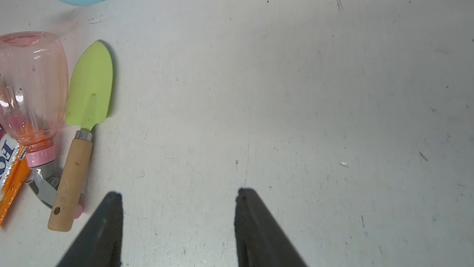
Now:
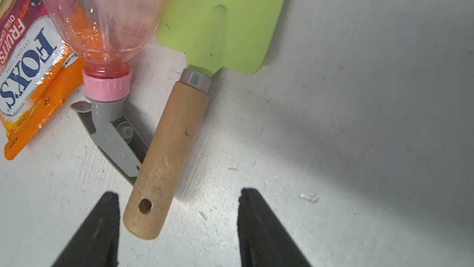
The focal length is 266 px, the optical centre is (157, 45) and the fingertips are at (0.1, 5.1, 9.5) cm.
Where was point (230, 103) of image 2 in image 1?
[103, 142]
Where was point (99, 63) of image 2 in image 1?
[32, 143]
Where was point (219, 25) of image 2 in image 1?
[92, 104]
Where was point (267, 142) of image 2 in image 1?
[121, 155]
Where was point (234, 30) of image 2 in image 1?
[98, 103]
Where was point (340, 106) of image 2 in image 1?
[144, 121]
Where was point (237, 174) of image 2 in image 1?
[112, 181]
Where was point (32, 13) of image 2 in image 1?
[0, 134]
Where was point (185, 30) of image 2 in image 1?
[78, 112]
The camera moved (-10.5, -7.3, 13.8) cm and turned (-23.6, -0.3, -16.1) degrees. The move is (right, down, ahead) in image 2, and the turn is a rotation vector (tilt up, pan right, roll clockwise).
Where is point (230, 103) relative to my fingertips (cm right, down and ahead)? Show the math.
Same point in image 1: (103, 142)
Lens distortion: small
With the camera's turn undone = (103, 142) rotated by (23.6, 0.3, 16.1) degrees = (98, 12)
Shift in x = 98 − 230 = -132 px
Pixels from centre = 98 − 157 = -59 px
Depth = (focal length × move right − pixels from centre × move ahead) / shift = (266 × (-10.5) − (-59) × 13.8) / (-132) = (-2793 − (-814.2)) / (-132) = -1978.8 / (-132) = 15.0 cm
Right of the camera ≈ 4.1 cm
Down from the camera ≈ 3.0 cm
Offset = (right, down, depth) − fingertips = (4.1, 3.0, 15.0) − (0.1, 5.1, 9.5) = (4.0, -2.1, 5.5) cm
Between the fingers? no
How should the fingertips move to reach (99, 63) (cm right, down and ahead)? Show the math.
Same point in image 1: (32, 143)
Lens distortion: small, but non-square pixels can throw off triangulation
Depth by eye ≈ 15.8 cm
Right of the camera = (x − centre x) × depth / focal length = (99 − 157) × 15.8 / 266 = -3.4 cm
Down from the camera = (y − centre y) × depth / focal length = (63 − 45) × 15.8 / 266 = 1.1 cm
Offset = (right, down, depth) − fingertips = (-3.4, 1.1, 15.8) − (0.1, 5.1, 9.5) = (-3.5, -4.0, 6.3) cm
Between the fingers? no
